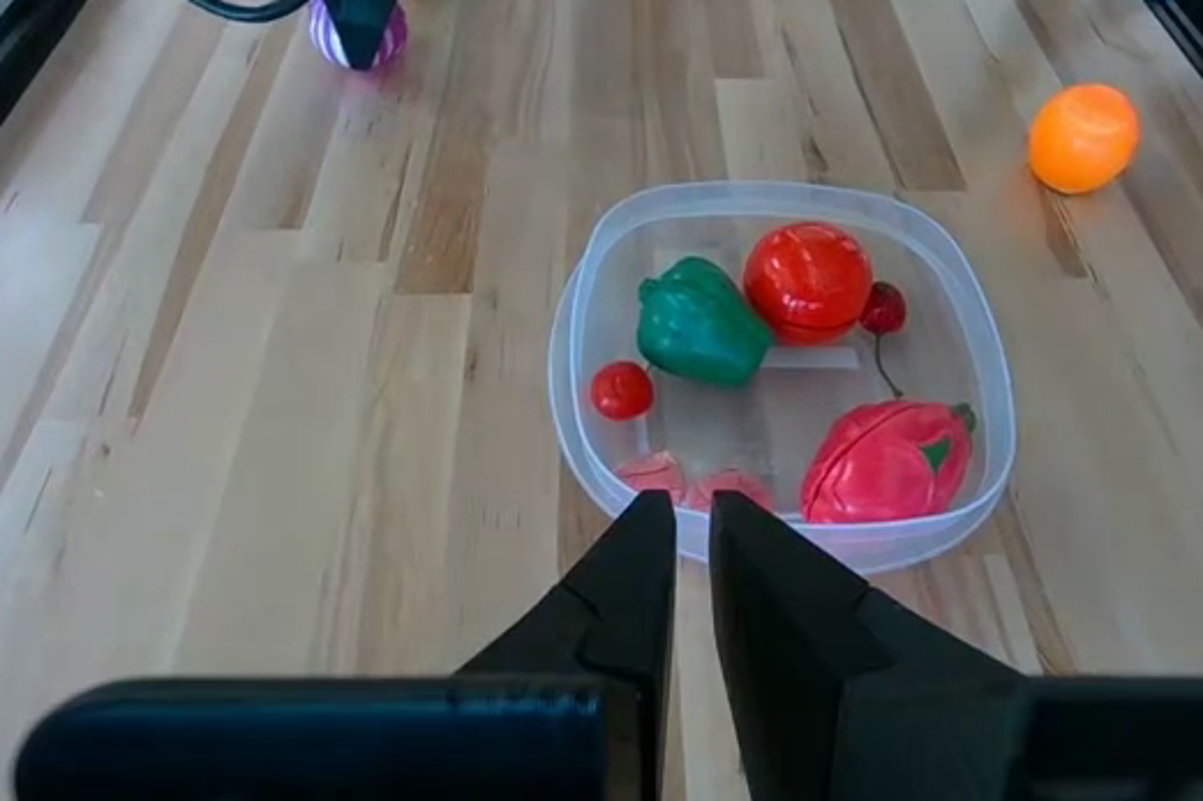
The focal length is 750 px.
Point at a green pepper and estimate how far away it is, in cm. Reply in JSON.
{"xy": [698, 319], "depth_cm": 30.5}
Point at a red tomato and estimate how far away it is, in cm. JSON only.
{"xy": [809, 278], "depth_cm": 31.0}
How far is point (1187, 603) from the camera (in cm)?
29.3
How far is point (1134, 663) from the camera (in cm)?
27.9
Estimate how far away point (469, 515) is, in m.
0.30
